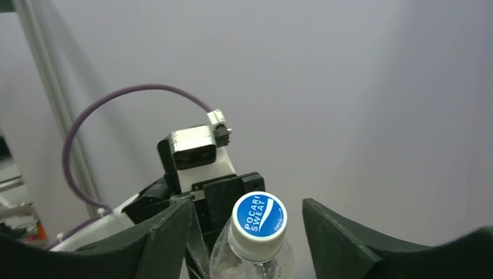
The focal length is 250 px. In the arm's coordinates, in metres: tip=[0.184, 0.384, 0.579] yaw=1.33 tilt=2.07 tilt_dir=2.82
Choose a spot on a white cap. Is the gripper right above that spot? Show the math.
White cap: at (259, 217)
Where the gripper would land: (246, 204)
Error right in the image ≈ 0.006 m
Error up in the image ≈ -0.013 m
Image right, in the arm's axes = (cos(yaw), sin(yaw)) = (cos(1.33), sin(1.33)) = (0.238, 0.971)
Image up, in the arm's axes = (-sin(yaw), cos(yaw)) = (-0.971, 0.238)
Move = error right × image right + error up × image up = 0.006 × (0.238, 0.971) + (-0.013) × (-0.971, 0.238) = (0.014, 0.003) m
Goal = tip + move = (0.184, 0.384) + (0.014, 0.003) = (0.198, 0.387) m
Distance to move = √(0.014² + 0.003²) = 0.014 m
Lined up (within 0.02 m)? 0.014 < 0.02, so yes
